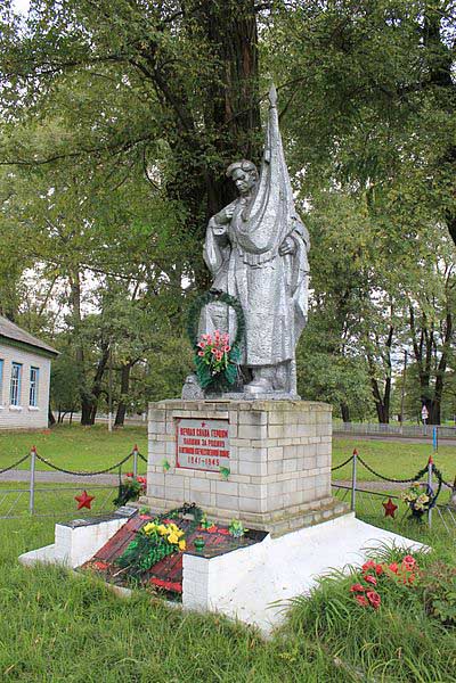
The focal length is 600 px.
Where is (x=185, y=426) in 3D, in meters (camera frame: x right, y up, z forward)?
(-0.45, -0.89, 6.30)

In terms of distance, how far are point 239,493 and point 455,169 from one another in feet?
19.6

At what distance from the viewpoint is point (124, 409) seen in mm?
29000

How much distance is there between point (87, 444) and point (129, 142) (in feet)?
42.6

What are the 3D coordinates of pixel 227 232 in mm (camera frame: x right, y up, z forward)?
(-7, 1257, 6938)

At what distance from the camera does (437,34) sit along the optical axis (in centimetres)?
909

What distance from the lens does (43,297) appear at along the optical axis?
3372cm

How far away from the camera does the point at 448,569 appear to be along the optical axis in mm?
4723

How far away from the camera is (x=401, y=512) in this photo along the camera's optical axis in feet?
30.5

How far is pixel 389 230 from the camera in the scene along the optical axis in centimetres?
841

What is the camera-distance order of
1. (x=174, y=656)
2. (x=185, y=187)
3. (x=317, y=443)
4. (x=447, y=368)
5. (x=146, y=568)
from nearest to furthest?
1. (x=174, y=656)
2. (x=146, y=568)
3. (x=317, y=443)
4. (x=185, y=187)
5. (x=447, y=368)

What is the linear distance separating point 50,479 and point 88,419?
1889cm

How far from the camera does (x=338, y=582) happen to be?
4805 mm

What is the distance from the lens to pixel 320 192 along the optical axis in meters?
13.8

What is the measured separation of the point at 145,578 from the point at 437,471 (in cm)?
498

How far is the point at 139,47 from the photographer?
25.7ft

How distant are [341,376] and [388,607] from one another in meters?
15.7

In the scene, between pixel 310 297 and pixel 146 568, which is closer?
pixel 146 568

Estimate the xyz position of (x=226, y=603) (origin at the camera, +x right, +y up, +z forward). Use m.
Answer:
(-0.01, -2.02, 4.62)

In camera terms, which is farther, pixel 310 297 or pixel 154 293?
pixel 310 297

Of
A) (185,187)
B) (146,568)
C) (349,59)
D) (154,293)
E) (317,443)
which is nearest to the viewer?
(146,568)

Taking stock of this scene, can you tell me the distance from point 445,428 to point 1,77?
110 feet

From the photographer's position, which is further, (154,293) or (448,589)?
(154,293)
